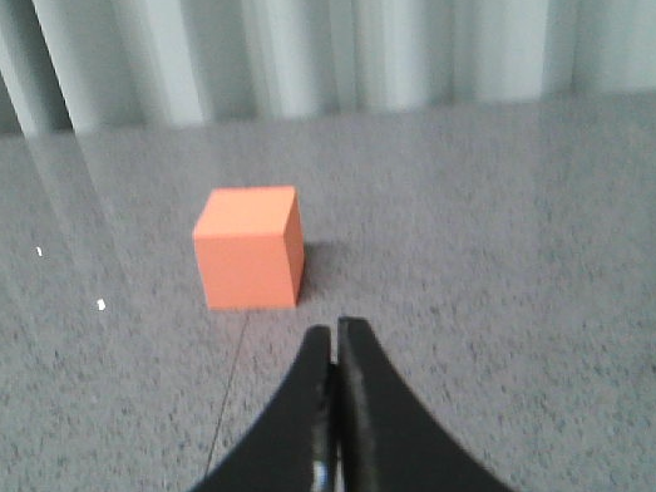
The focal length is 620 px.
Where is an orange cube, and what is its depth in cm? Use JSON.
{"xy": [248, 235], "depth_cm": 39.3}
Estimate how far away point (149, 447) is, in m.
0.329
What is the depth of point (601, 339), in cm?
36.4
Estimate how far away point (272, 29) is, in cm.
68.5
